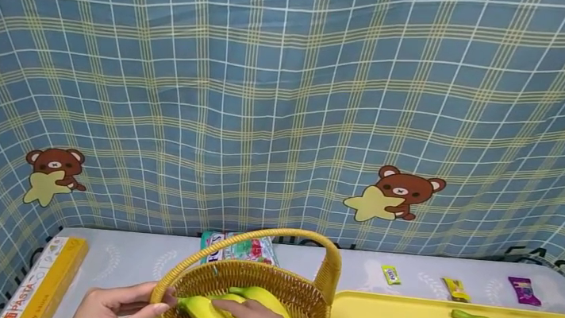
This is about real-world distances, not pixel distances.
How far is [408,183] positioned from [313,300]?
0.872ft

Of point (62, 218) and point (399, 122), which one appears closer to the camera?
point (399, 122)

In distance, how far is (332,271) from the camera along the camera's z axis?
521 millimetres

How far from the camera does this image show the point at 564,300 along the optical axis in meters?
0.721

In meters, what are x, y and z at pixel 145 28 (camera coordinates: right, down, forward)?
(-0.180, -0.188, 0.491)

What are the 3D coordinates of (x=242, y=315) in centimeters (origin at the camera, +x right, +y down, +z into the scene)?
(-5.0, 22.5, 46.3)

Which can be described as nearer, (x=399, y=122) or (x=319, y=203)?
(x=399, y=122)

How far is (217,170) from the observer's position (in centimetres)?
62.3

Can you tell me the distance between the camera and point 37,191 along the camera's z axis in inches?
24.96

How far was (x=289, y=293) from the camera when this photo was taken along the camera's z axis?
0.634 metres

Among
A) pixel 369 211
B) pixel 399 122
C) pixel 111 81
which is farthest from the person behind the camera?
pixel 369 211

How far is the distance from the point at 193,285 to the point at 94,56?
0.425m

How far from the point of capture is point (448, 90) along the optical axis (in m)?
0.564

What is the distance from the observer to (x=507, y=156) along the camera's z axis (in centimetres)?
62.8

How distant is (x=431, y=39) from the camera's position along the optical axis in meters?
0.535

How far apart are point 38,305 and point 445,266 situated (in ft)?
2.468

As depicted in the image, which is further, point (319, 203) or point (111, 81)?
point (319, 203)

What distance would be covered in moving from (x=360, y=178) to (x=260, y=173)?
171 mm

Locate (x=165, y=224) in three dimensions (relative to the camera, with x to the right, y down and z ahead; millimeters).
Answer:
(-241, 150, 740)

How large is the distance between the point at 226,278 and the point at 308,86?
372 millimetres

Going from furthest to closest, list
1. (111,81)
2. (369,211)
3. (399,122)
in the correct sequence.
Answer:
(369,211) > (399,122) > (111,81)

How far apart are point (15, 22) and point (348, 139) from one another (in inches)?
20.35

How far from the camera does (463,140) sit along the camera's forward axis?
1.952ft
